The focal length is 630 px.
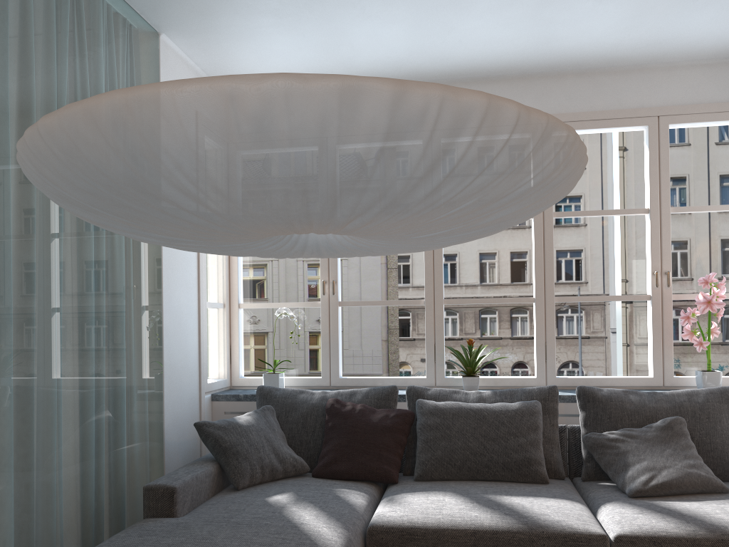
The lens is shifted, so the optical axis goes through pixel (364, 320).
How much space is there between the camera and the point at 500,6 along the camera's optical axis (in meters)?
3.11

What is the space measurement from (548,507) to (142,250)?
2254 mm

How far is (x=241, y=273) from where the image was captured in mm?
41202

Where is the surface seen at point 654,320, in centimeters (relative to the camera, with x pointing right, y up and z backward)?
(177, 0, -383)

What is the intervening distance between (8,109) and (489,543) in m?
2.40

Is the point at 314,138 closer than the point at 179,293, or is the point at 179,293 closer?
the point at 314,138

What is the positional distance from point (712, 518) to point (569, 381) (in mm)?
1463

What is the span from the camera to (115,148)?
1.18 metres

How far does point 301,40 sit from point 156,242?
2.17 metres

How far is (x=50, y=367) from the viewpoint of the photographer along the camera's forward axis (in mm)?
2422

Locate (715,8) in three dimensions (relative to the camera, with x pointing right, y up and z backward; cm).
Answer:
(176, 157, -317)

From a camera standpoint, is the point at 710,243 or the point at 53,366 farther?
the point at 710,243

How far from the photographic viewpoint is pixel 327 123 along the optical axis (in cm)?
109

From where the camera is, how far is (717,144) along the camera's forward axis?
155 feet

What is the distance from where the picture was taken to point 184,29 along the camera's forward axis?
330 cm

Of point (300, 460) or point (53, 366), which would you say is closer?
point (53, 366)

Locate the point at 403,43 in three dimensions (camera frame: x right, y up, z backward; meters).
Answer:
(0.22, 1.54, -3.51)

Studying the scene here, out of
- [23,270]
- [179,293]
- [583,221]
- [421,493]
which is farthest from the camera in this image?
[583,221]

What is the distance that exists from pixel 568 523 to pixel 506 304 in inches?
2211

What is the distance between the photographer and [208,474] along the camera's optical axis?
2980 millimetres

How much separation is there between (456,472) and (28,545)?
1.88 metres

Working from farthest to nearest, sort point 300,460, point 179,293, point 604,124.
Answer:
point 604,124 → point 179,293 → point 300,460

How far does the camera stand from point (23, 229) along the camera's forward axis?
2286 millimetres
